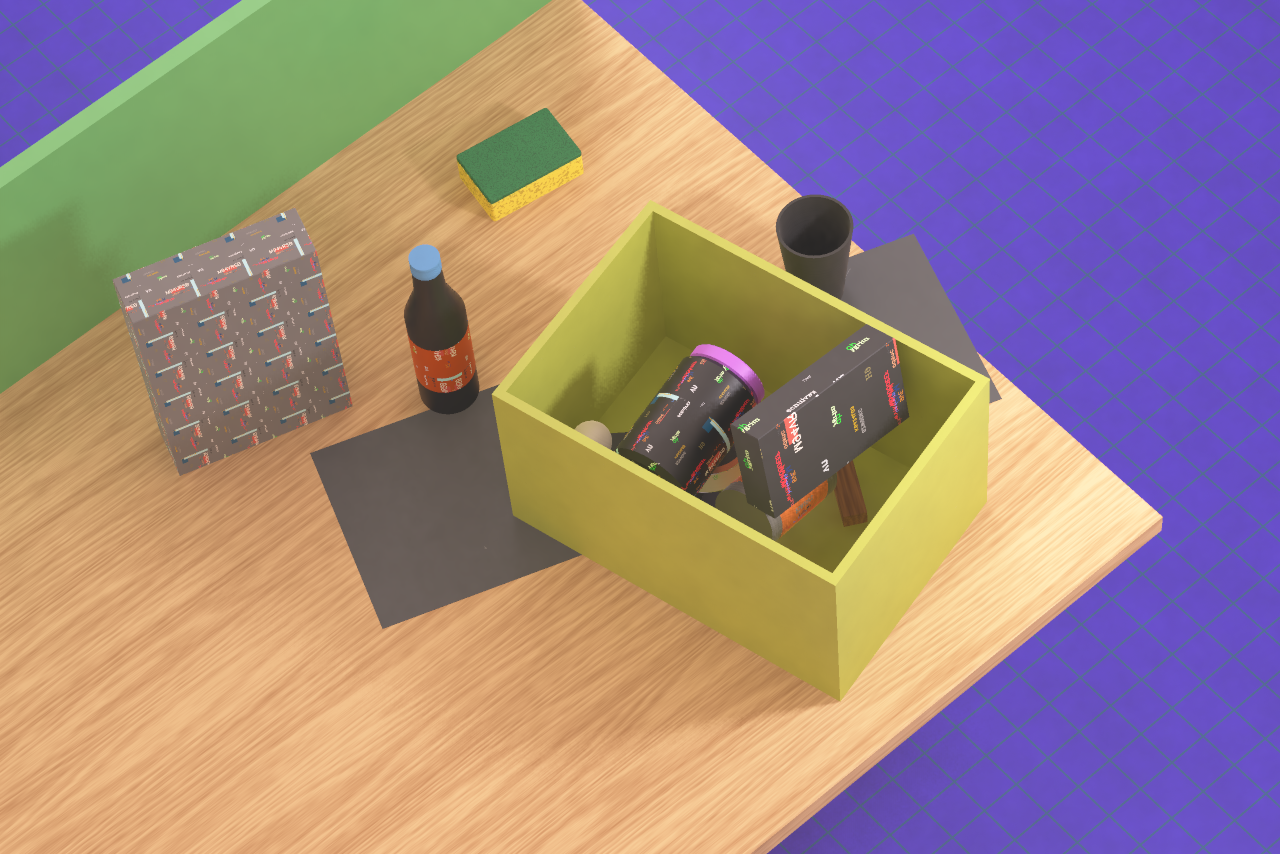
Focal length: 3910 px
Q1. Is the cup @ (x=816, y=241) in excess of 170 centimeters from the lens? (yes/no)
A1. yes

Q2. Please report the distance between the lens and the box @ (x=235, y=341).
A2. 372 centimeters.

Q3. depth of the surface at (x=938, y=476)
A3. Close to 361 centimeters.

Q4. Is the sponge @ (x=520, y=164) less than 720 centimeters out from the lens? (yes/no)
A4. yes

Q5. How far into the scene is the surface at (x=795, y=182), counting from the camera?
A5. The depth is 476 centimeters.

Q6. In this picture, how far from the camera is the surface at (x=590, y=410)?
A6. It's about 383 centimeters away.

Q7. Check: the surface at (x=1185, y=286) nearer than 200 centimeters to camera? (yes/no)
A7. no

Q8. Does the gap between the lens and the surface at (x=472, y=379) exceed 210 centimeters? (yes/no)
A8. yes

